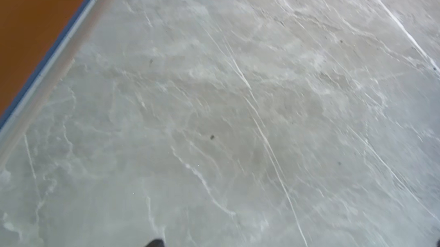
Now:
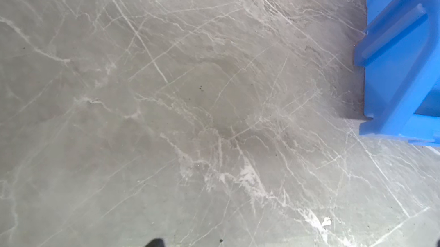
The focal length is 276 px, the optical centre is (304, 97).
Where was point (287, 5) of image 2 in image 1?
[414, 181]
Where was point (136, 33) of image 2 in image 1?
[287, 195]
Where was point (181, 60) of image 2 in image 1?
[320, 226]
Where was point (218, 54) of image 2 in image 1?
[351, 223]
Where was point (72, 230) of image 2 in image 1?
out of view
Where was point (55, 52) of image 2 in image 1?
[226, 205]
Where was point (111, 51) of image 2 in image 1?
[266, 209]
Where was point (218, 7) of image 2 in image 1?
[353, 178]
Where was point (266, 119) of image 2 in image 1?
out of view
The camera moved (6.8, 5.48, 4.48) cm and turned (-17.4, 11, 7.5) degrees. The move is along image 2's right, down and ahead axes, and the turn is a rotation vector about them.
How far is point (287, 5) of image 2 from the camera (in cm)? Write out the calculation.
Same point in image 1: (414, 181)
Lens distortion: small, but non-square pixels can throw off triangulation
Depth by eye ~ 23.7 cm
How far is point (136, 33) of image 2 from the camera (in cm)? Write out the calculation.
Same point in image 1: (287, 195)
Lens distortion: small, but non-square pixels can throw off triangulation
Depth by eye ~ 20.6 cm
